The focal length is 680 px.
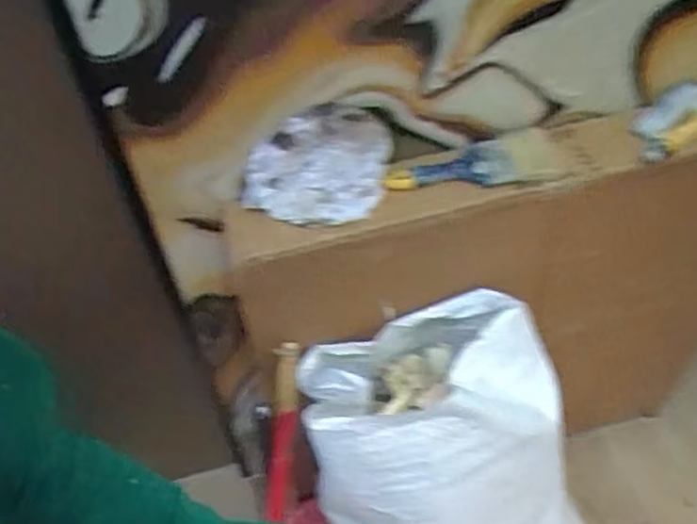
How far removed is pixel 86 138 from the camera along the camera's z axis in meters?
0.76

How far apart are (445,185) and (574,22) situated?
0.24m

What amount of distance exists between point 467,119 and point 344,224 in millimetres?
204

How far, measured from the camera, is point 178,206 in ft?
2.79

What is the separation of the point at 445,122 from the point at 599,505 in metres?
0.94

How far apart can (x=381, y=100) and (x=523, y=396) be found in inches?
17.39

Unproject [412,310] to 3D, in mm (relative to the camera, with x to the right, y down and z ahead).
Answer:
(90, 68, 965)

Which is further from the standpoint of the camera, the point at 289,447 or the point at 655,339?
the point at 655,339

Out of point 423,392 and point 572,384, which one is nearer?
point 423,392

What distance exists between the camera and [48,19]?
2.069ft

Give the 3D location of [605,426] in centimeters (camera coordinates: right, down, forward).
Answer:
(54.1, 34.7, 144.4)

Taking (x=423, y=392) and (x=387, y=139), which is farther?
(x=423, y=392)

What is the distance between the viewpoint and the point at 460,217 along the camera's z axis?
0.82 meters

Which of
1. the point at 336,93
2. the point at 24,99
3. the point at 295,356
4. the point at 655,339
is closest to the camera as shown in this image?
the point at 24,99

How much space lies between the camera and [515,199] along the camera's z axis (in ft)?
2.77

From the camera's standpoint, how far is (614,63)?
87.6 cm

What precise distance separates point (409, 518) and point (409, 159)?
47.1 cm

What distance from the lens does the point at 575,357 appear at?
47.31 inches

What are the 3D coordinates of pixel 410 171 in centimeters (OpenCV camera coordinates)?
(7.6, -11.0, 84.1)

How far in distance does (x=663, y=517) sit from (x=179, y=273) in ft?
3.53

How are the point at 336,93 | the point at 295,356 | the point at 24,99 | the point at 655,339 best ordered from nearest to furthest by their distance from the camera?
the point at 24,99 < the point at 336,93 < the point at 295,356 < the point at 655,339

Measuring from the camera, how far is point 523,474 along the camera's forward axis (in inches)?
36.28

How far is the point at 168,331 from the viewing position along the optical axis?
1.03 meters
